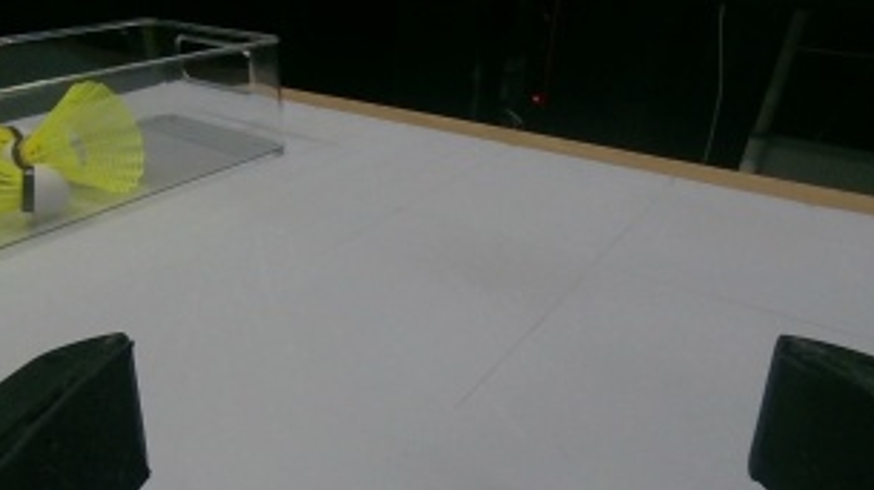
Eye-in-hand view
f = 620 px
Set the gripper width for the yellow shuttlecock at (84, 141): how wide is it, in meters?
Approx. 0.057 m.
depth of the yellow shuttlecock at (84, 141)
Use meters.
Approx. 0.333 m.
